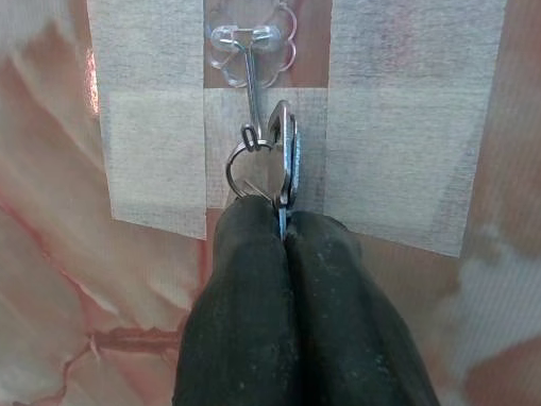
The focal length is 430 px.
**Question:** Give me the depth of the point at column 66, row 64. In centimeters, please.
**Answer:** The camera is 12.0 cm from the point at column 66, row 64.

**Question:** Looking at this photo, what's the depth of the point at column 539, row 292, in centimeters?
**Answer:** 10.9 cm.

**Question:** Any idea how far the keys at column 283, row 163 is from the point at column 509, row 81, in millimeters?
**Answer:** I'd say 52 mm.

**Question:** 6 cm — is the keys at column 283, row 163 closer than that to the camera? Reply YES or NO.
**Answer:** NO

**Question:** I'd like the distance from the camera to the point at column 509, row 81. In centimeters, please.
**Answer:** About 9.2 cm.

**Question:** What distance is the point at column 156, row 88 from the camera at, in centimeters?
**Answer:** The depth is 11.4 cm.

